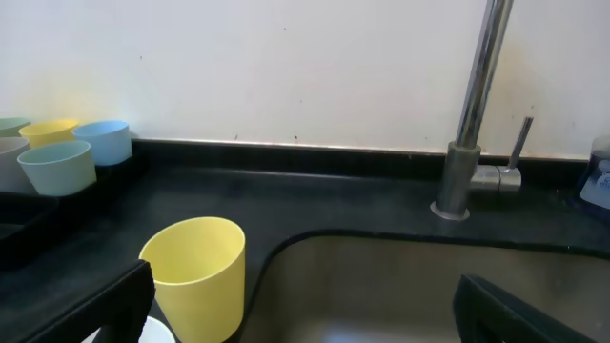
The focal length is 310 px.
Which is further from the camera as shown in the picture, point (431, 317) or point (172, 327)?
point (431, 317)

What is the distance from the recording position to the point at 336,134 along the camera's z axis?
1.626ft

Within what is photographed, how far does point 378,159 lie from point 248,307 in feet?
0.977

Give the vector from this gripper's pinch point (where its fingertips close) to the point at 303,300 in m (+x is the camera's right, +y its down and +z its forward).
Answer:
(0.000, 0.104, 0.246)

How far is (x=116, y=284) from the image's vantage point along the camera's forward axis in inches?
3.26

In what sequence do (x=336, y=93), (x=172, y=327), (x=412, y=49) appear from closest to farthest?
(x=172, y=327)
(x=412, y=49)
(x=336, y=93)

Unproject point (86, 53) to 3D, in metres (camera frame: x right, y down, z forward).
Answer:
(-0.346, -0.193, 0.494)

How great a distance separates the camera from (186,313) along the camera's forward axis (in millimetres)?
220

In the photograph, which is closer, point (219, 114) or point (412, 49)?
point (412, 49)

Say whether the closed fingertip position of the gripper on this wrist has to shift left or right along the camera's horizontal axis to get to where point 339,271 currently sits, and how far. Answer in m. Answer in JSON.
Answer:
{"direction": "right", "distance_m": 0.040}

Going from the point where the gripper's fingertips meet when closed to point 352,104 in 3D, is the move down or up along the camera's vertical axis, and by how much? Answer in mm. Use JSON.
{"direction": "up", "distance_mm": 141}

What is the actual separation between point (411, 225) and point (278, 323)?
19.5 cm

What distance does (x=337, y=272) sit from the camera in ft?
1.140

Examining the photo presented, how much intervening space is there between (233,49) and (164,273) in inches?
13.32

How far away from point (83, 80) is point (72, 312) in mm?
577

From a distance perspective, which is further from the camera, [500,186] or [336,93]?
[336,93]

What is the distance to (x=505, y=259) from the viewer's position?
1.170 feet

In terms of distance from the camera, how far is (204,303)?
218 millimetres

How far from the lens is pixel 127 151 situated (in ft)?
1.611

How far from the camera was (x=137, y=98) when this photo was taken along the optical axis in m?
0.515

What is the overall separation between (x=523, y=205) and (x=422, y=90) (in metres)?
0.210

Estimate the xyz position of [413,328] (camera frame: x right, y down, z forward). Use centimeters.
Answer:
(12.1, 16.9, 34.2)

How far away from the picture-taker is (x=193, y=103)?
1.659 ft

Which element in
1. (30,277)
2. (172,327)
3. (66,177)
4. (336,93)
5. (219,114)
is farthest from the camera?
(219,114)

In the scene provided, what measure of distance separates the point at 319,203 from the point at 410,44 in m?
0.250

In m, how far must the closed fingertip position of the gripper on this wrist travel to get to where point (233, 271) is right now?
0.144

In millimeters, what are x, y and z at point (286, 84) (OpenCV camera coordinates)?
(-26, -136, 471)
